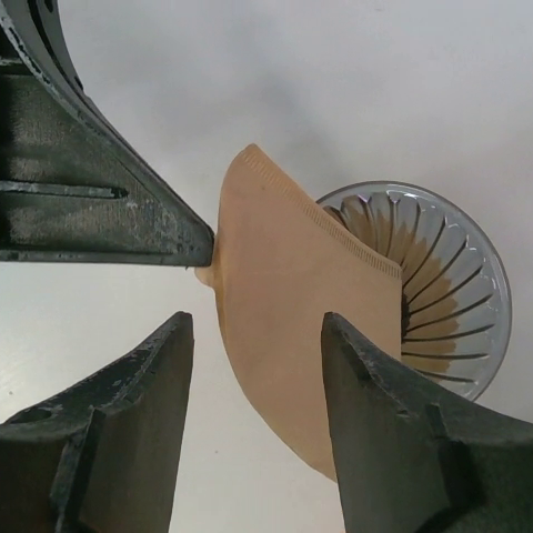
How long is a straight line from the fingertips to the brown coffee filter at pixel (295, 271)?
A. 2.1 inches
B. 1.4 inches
A.
